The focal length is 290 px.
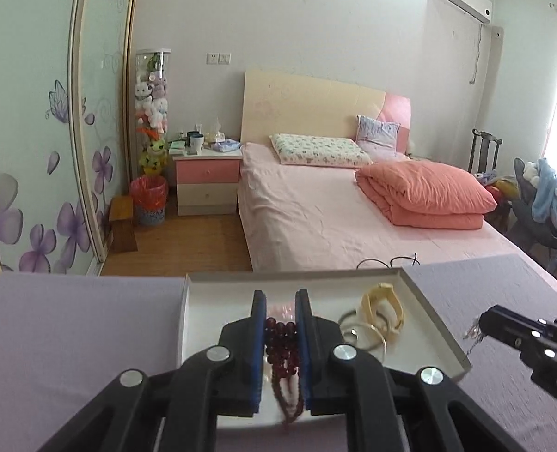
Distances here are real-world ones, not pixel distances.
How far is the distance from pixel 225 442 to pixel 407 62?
9.101ft

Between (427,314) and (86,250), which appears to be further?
(86,250)

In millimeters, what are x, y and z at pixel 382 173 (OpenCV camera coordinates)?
(544, -277, 1404)

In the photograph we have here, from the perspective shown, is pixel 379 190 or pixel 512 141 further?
pixel 512 141

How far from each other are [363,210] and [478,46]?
8.666ft

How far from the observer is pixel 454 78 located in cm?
220.3

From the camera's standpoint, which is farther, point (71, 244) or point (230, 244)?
point (230, 244)

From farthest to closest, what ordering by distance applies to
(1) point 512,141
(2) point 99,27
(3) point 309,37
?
(1) point 512,141 > (3) point 309,37 > (2) point 99,27

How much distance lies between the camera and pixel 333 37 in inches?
72.85

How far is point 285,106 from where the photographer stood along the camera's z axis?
6.598 ft

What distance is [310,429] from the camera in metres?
0.223

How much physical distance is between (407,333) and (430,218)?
3.602 ft

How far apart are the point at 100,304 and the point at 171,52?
6.525ft

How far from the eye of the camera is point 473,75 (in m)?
2.207

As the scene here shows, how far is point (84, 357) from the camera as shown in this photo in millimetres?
245

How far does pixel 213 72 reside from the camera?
182.5 centimetres

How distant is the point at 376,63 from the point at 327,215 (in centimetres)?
163.7

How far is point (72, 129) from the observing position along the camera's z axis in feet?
3.331

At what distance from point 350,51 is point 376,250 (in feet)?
5.734

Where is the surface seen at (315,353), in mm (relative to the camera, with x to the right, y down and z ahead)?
(11, 37, 77)

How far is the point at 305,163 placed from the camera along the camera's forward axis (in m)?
1.799

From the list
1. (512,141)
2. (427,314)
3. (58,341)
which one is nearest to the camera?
(58,341)

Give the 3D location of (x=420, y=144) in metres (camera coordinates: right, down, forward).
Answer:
(1.411, -0.820, 2.499)
